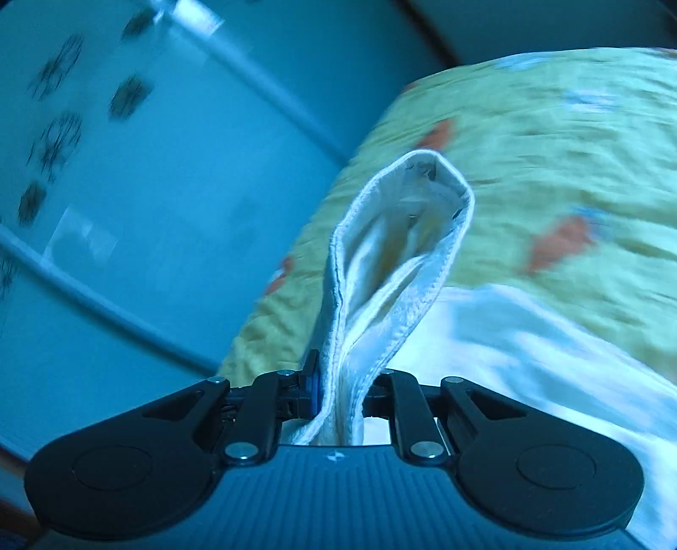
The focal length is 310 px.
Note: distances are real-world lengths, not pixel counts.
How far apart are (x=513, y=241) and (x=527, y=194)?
61 millimetres

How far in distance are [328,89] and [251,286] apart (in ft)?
2.259

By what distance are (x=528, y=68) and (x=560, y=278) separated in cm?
40.1

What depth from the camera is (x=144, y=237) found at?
0.722 meters

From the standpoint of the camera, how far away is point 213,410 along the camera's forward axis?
0.074 m

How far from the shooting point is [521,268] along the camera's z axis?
0.247m

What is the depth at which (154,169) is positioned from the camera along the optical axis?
2.293 ft

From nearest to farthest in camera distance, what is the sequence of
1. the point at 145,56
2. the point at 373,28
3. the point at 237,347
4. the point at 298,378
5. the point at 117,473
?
the point at 117,473 < the point at 298,378 < the point at 237,347 < the point at 145,56 < the point at 373,28

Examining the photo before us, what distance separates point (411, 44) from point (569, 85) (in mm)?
1106

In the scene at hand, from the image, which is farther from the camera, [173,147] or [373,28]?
[373,28]

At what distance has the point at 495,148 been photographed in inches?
13.28

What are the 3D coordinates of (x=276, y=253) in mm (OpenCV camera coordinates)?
(-171, -86, 938)

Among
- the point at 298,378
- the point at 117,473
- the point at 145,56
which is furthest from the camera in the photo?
the point at 145,56

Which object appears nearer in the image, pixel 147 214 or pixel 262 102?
pixel 147 214

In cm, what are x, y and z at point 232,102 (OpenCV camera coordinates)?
(-29.0, -51.2, 76.9)

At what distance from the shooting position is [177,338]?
2.686 ft

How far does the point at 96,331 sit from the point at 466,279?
34.56 inches

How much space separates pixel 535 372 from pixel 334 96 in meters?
1.031

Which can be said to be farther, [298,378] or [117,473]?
[298,378]

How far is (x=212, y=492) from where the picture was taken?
0.045 meters

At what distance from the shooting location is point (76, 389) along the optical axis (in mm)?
657

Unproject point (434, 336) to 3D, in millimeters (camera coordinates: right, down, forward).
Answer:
(87, 47, 263)

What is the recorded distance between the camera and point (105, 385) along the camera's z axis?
711 millimetres
